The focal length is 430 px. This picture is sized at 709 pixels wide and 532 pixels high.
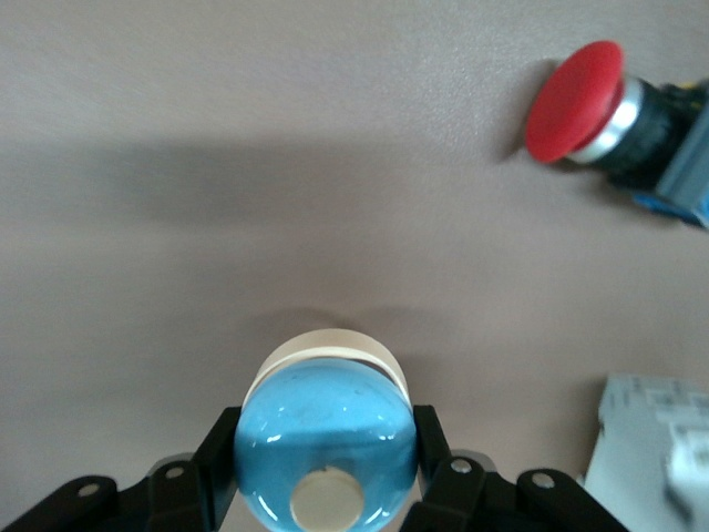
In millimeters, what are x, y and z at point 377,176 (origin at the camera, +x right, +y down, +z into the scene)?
(8, -34, 162)

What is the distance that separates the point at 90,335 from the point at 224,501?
3.95 inches

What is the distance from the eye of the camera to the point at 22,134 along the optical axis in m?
0.158

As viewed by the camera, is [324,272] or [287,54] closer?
[287,54]

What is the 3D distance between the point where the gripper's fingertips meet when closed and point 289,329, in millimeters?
41

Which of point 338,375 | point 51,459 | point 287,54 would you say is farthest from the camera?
point 51,459

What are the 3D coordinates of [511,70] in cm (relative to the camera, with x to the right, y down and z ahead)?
(5.4, -7.0, 15.0)

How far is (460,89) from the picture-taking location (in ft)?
0.500

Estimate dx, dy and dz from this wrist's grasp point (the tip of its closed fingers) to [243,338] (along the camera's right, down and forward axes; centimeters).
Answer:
(-3.7, -3.0, 1.8)

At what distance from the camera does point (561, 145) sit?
133 mm

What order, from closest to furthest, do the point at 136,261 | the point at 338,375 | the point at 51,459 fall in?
the point at 338,375 < the point at 136,261 < the point at 51,459

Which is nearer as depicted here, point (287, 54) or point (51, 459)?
point (287, 54)

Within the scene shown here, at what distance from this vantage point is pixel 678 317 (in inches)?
7.00

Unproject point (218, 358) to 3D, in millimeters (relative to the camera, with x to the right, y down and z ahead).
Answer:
(-60, 39, 184)

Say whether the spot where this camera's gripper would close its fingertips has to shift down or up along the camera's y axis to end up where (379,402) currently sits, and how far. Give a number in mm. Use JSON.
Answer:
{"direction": "up", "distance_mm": 21}

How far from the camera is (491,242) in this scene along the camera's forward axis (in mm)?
169

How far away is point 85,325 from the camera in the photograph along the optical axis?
180 mm

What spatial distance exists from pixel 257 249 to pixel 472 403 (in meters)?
0.115

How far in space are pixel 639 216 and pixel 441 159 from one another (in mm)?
82

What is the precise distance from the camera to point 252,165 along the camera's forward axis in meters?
0.161

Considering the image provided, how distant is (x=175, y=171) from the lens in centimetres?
16.1

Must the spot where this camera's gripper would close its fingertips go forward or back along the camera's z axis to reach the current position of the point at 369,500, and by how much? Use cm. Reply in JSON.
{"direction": "back", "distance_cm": 4.6}

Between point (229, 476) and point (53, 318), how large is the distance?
10.9 cm

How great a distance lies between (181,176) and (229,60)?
0.046 m

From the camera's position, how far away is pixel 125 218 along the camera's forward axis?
16.7 centimetres

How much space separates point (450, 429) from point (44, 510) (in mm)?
151
